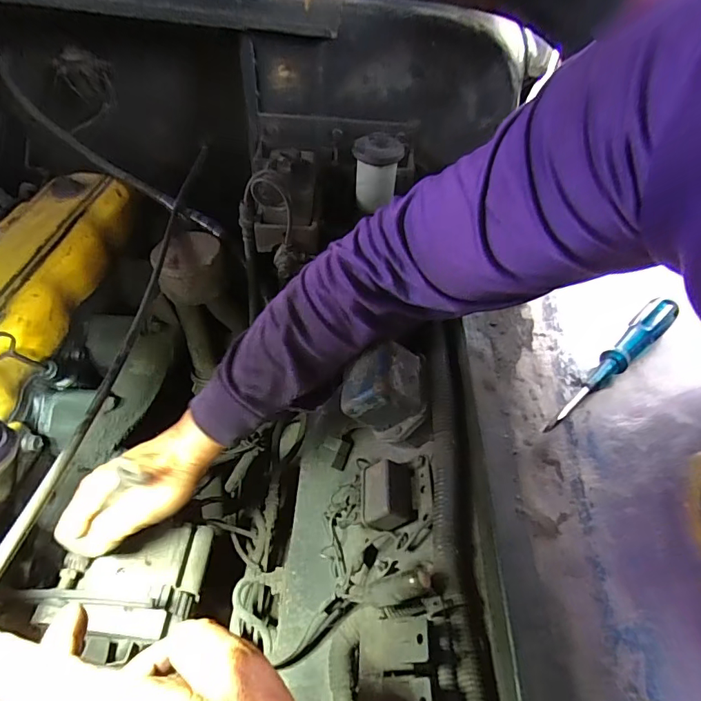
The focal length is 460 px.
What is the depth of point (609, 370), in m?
0.369
